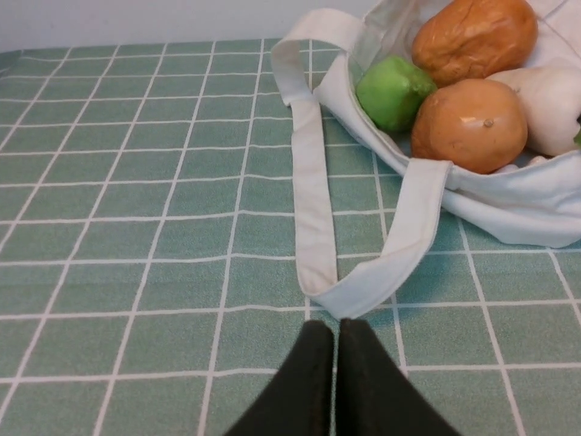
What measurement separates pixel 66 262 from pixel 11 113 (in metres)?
0.201

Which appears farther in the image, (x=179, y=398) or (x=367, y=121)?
(x=367, y=121)

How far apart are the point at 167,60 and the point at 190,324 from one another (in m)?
0.323

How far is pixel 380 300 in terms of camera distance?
262mm

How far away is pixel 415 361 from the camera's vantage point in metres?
0.264

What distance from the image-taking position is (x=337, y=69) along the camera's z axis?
35.5 cm

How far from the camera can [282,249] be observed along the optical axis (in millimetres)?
327

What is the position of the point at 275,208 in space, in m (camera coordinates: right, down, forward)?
(-0.010, -0.006, 0.357)

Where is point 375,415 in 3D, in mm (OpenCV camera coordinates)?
(12, 28, 78)

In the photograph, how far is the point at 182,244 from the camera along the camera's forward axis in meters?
0.337

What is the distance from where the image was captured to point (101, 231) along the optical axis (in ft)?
1.154

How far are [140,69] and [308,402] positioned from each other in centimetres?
48.7

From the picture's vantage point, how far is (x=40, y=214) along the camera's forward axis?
1.206 feet

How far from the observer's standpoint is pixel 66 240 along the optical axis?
13.69 inches

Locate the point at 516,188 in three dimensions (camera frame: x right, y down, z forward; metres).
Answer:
(0.122, -0.016, 0.290)

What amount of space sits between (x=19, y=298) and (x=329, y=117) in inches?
9.82

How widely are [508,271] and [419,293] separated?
5.4 cm

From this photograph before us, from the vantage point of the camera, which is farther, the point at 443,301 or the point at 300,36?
the point at 300,36

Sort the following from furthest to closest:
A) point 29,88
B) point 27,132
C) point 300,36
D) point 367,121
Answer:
point 29,88 → point 27,132 → point 300,36 → point 367,121

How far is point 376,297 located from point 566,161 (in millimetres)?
127

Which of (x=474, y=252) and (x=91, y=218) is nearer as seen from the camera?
(x=474, y=252)

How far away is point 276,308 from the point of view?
0.964 ft

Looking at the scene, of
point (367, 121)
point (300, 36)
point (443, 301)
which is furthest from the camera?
point (300, 36)
